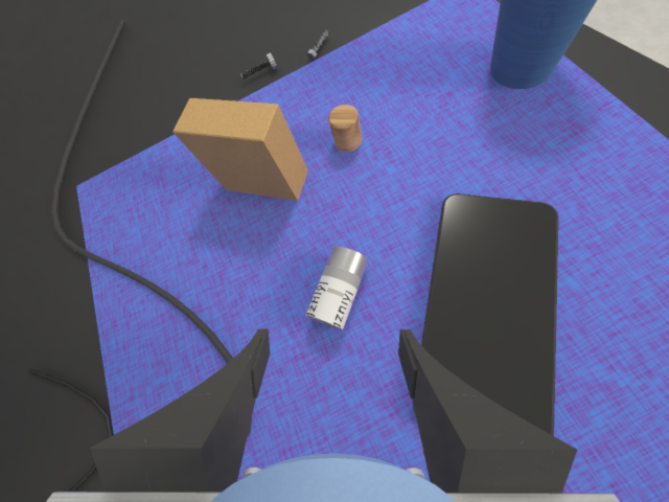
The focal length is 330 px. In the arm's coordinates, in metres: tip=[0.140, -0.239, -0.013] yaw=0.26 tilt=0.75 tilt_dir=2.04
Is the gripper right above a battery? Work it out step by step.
Battery: pixel (338, 288)
Where the gripper would land if it went straight down: (356, 354)
Gap right in the picture ≈ -0.008 m
Gap up in the picture ≈ 0.038 m
Picture right, in the arm's axes = (cos(yaw), sin(yaw)) = (cos(0.26), sin(0.26)) = (0.966, 0.257)
Picture up, in the arm's axes = (-sin(yaw), cos(yaw)) = (-0.257, 0.966)
Move = gap right · picture right + gap up · picture up = -0.008 · (0.966, 0.257) + 0.038 · (-0.257, 0.966) = (-0.017, 0.035) m
New position = tip + move = (0.140, -0.239) + (-0.017, 0.035) = (0.123, -0.204) m
Distance to move = √((-0.017)² + 0.035²) = 0.039 m
Lined up (within 0.02 m)? 0.039 ≥ 0.02, so no
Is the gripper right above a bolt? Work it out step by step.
Bolt: pixel (261, 66)
Where the gripper would land if it went straight down: (356, 354)
Gap right in the picture ≈ -0.088 m
Gap up in the picture ≈ 0.272 m
Picture right, in the arm's axes = (cos(yaw), sin(yaw)) = (cos(0.26), sin(0.26)) = (0.966, 0.257)
Picture up, in the arm's axes = (-sin(yaw), cos(yaw)) = (-0.257, 0.966)
Move = gap right · picture right + gap up · picture up = -0.088 · (0.966, 0.257) + 0.272 · (-0.257, 0.966) = (-0.155, 0.240) m
New position = tip + move = (0.140, -0.239) + (-0.155, 0.240) = (-0.015, 0.001) m
Distance to move = √((-0.155)² + 0.240²) = 0.286 m
Lined up (within 0.02 m)? 0.286 ≥ 0.02, so no
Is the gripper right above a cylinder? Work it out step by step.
Cylinder: pixel (345, 128)
Where the gripper would land if it went straight down: (356, 354)
Gap right in the picture ≈ -0.002 m
Gap up in the picture ≈ 0.162 m
Picture right, in the arm's axes = (cos(yaw), sin(yaw)) = (cos(0.26), sin(0.26)) = (0.966, 0.257)
Picture up, in the arm's axes = (-sin(yaw), cos(yaw)) = (-0.257, 0.966)
Move = gap right · picture right + gap up · picture up = -0.002 · (0.966, 0.257) + 0.162 · (-0.257, 0.966) = (-0.044, 0.156) m
New position = tip + move = (0.140, -0.239) + (-0.044, 0.156) = (0.096, -0.083) m
Distance to move = √((-0.044)² + 0.156²) = 0.162 m
Lined up (within 0.02 m)? 0.162 ≥ 0.02, so no
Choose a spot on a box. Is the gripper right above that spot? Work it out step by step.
Box: pixel (244, 146)
Where the gripper would land if it went straight down: (356, 354)
Gap right in the picture ≈ -0.062 m
Gap up in the picture ≈ 0.124 m
Picture right, in the arm's axes = (cos(yaw), sin(yaw)) = (cos(0.26), sin(0.26)) = (0.966, 0.257)
Picture up, in the arm's axes = (-sin(yaw), cos(yaw)) = (-0.257, 0.966)
Move = gap right · picture right + gap up · picture up = -0.062 · (0.966, 0.257) + 0.124 · (-0.257, 0.966) = (-0.092, 0.104) m
New position = tip + move = (0.140, -0.239) + (-0.092, 0.104) = (0.048, -0.135) m
Distance to move = √((-0.092)² + 0.104²) = 0.139 m
Lined up (within 0.02 m)? 0.139 ≥ 0.02, so no
